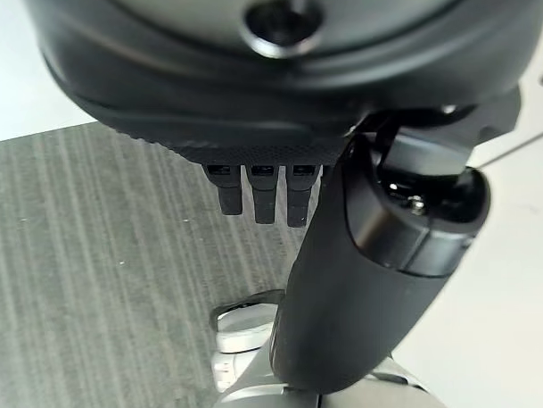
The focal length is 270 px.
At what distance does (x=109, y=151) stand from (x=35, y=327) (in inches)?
14.53

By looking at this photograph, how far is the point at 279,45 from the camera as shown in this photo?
48 millimetres

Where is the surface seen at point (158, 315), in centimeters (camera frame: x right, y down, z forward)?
(-22.2, 22.0, 53.6)

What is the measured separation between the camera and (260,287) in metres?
0.56

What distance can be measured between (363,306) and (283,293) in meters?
0.51

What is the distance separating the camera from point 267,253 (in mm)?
578

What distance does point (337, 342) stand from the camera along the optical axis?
0.240 feet

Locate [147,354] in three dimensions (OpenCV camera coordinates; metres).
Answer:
(-0.236, 0.288, 0.519)

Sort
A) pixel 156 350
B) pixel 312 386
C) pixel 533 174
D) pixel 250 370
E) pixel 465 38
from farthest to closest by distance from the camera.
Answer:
pixel 156 350 > pixel 533 174 > pixel 250 370 > pixel 312 386 > pixel 465 38

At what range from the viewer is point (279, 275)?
57.0 centimetres

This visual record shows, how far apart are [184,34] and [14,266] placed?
2.319ft

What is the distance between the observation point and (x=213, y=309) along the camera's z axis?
21.43 inches

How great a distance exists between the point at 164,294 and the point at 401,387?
1.767ft

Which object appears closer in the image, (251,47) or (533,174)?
(251,47)

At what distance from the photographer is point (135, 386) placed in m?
0.51

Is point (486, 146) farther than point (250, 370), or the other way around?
point (486, 146)

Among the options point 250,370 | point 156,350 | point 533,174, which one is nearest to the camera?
point 250,370

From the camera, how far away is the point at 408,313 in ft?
0.21

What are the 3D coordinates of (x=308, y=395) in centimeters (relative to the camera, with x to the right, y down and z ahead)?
(1.3, 6.4, 8.8)

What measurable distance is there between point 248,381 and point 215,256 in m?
0.48

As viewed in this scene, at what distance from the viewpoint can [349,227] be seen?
6.0 cm

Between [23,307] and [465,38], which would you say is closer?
[465,38]

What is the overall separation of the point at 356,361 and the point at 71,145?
0.72m
